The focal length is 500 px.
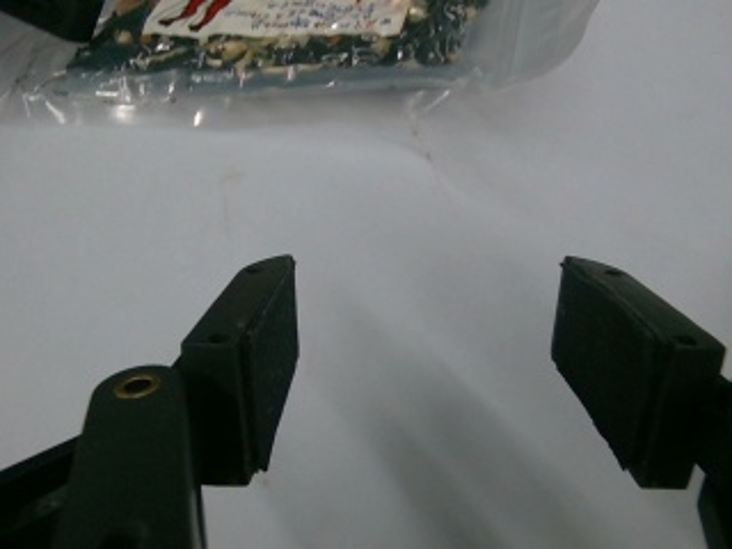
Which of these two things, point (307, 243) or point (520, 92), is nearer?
point (307, 243)

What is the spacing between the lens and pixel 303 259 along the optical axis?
0.16 metres

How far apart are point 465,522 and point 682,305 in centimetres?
8.7

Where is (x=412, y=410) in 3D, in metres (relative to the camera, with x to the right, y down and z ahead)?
(0.013, 0.037, 0.134)

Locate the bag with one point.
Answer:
(300, 40)

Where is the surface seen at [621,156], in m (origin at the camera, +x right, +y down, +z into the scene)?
(0.089, -0.041, 0.169)

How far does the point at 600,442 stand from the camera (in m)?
0.12

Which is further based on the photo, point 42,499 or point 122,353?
point 122,353

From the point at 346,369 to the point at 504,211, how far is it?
73 millimetres

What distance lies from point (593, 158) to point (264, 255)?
11.8 centimetres

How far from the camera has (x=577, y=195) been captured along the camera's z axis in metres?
0.16

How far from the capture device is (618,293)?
8.2 centimetres

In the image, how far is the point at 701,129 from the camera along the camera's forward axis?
6.73 inches

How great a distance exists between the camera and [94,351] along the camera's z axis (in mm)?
155

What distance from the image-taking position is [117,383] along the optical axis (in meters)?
0.07

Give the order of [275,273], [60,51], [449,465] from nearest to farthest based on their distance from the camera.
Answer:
1. [275,273]
2. [449,465]
3. [60,51]

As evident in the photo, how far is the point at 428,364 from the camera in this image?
140 millimetres

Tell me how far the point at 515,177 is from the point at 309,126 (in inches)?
3.24
